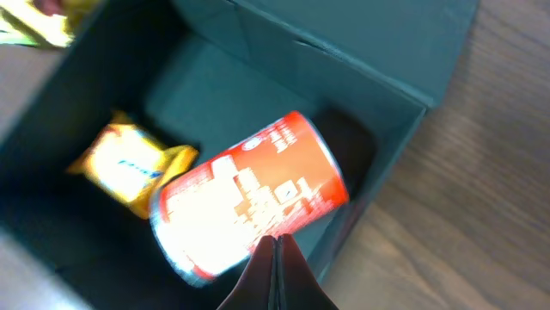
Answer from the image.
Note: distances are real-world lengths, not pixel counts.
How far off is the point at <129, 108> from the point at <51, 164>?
approximately 7.1 cm
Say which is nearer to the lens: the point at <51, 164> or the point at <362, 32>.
the point at <362, 32>
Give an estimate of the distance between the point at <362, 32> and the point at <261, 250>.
approximately 13.2 cm
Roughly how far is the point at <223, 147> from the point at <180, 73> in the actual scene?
approximately 7.7 cm
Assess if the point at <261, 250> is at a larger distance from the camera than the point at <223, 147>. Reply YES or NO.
NO
